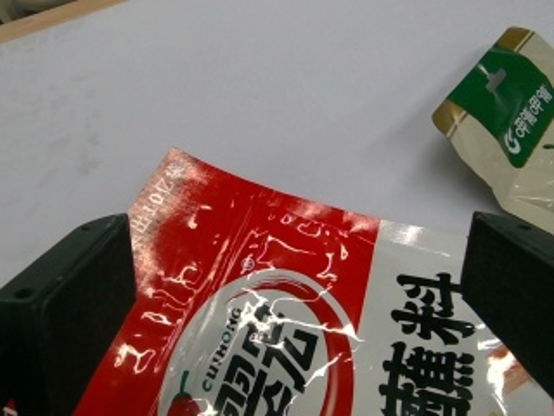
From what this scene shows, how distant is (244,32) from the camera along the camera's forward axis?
28.0 centimetres

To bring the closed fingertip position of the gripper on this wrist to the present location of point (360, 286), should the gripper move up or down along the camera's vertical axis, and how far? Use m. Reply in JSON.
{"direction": "down", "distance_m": 0.023}

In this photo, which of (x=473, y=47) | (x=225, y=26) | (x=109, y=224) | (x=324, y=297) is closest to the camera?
(x=109, y=224)

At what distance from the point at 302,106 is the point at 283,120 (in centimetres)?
1.6

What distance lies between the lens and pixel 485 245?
0.09 metres

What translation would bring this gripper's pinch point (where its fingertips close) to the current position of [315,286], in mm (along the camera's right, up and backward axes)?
(12, -24, -37)

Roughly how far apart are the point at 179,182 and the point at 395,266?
99mm

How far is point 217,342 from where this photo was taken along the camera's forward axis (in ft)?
0.45

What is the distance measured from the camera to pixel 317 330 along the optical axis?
0.14 metres

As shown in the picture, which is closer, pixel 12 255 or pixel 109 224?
pixel 109 224

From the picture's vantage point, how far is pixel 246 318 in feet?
0.47

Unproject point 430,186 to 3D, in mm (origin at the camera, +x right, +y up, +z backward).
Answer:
(74, 10, -185)

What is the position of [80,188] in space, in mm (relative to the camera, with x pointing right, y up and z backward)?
(-104, 11, -194)

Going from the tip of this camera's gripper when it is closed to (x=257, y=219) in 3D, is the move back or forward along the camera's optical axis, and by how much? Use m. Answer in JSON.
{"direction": "forward", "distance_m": 0.054}

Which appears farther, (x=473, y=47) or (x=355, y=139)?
(x=473, y=47)

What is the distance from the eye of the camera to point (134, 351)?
0.429ft

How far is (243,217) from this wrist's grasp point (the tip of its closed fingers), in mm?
57

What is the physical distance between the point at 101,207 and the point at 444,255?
0.523ft

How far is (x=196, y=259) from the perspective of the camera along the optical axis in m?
0.15

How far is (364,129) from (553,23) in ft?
0.57

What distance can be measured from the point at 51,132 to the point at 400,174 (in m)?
0.20

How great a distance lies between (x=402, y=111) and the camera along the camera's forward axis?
219 mm

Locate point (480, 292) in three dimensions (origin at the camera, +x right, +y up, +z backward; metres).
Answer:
(0.048, -0.020, -0.091)

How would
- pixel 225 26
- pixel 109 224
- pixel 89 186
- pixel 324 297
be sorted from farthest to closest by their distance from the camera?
1. pixel 225 26
2. pixel 89 186
3. pixel 324 297
4. pixel 109 224

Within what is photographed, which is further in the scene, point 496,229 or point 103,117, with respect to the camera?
point 103,117

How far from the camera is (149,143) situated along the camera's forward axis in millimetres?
212

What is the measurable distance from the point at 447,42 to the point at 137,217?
23.4 cm
